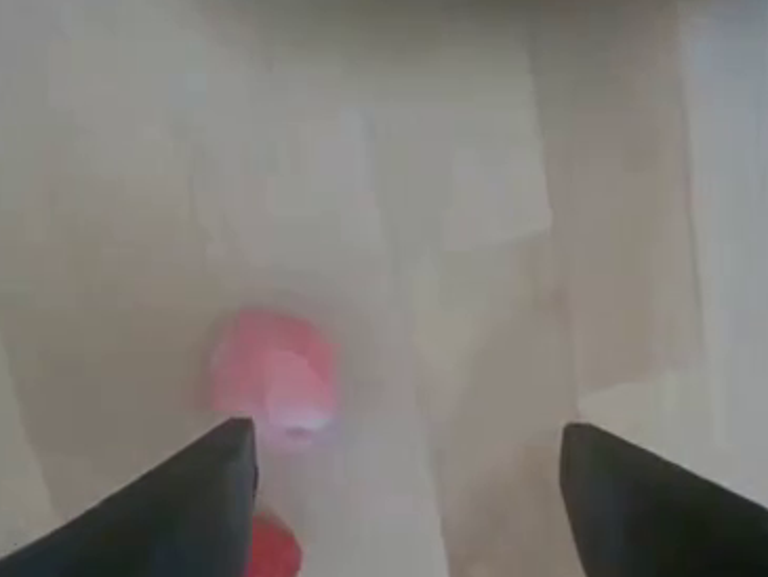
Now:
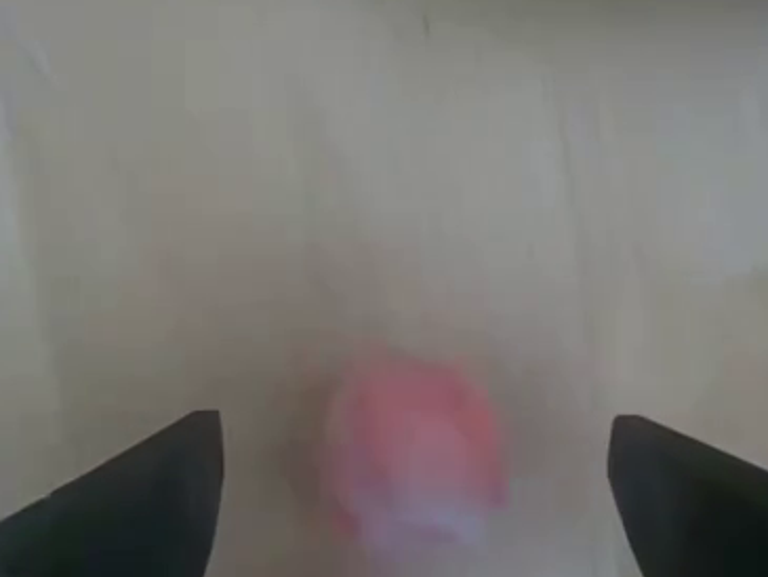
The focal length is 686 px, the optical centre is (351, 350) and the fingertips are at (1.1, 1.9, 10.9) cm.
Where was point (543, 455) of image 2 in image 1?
[372, 378]
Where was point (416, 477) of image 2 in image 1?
[285, 395]
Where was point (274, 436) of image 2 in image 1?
[176, 371]
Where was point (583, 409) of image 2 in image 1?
[398, 345]
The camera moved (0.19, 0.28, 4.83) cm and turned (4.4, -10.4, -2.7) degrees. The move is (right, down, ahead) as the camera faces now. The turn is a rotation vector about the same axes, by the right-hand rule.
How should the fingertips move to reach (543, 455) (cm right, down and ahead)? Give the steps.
Same point in image 1: (372, 378)
Lens distortion: small
Corrected for the turn = (372, 378) rotated by (-4.4, 10.4, 2.7) degrees = (497, 436)
Parallax in x = 497 - 543 = -46 px
Pixels from centre = 497 - 351 = 146 px
Depth = (focal length · move right - pixels from centre · move ahead) / parallax = (686 · 0.19 - 146 · 4.83) / (-46) = (130.34 - 705.18) / (-46) = -574.84 / (-46) = 12.5 cm
Right of the camera = (x - centre x) · depth / focal length = (543 - 351) · 12.5 / 686 = 3.5 cm
Down from the camera = (y - centre y) · depth / focal length = (455 - 350) · 12.5 / 686 = 1.9 cm
Offset = (right, down, depth) - fingertips = (3.5, 1.9, 12.5) - (1.1, 1.9, 10.9) = (2.4, 0.0, 1.6) cm
If I closed now, would that point be between the fingertips? maybe
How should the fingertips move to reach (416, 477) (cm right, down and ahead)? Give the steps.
Same point in image 1: (285, 395)
Lens distortion: small
Corrected for the turn = (285, 395) rotated by (-4.4, 10.4, 2.7) degrees = (407, 448)
Parallax in y = 448 - 477 = -29 px
Pixels from centre = 448 - 350 = 98 px
Depth = (focal length · move down - pixels from centre · move ahead) / parallax = (686 · 0.28 - 98 · 4.83) / (-29) = (192.08 - 473.34) / (-29) = -281.26 / (-29) = 9.7 cm
Right of the camera = (x - centre x) · depth / focal length = (416 - 351) · 9.7 / 686 = 0.9 cm
Down from the camera = (y - centre y) · depth / focal length = (477 - 350) · 9.7 / 686 = 1.8 cm
Offset = (right, down, depth) - fingertips = (0.9, 1.8, 9.7) - (1.1, 1.9, 10.9) = (-0.2, -0.1, -1.2) cm
If I closed now, would that point be between the fingertips? yes
